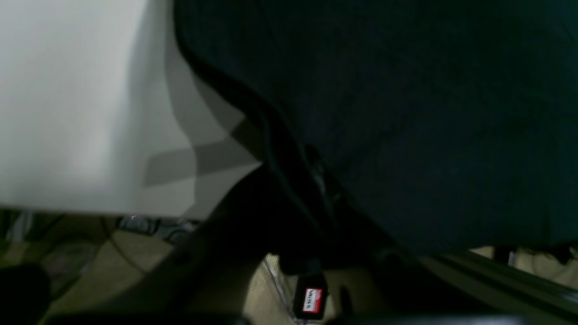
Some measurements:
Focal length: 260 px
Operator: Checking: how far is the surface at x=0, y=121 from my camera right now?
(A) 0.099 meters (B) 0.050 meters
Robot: A
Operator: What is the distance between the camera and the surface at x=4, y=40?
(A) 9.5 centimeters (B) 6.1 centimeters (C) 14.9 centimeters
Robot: A
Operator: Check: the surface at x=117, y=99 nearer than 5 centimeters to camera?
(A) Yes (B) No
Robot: B
